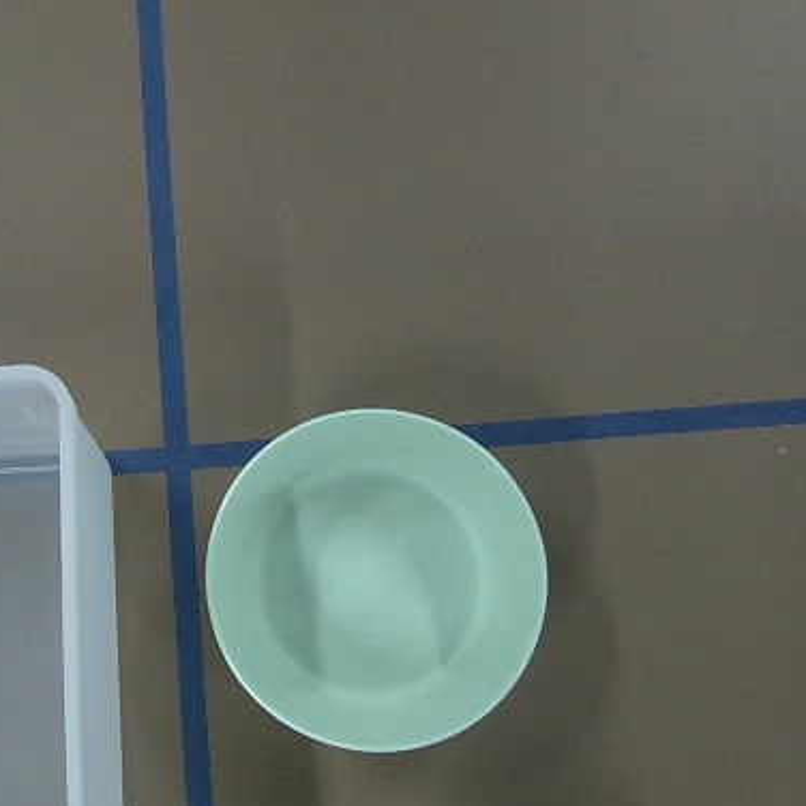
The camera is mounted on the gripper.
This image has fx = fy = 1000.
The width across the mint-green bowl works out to 12.0 centimeters.
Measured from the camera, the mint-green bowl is 39.2 centimeters away.
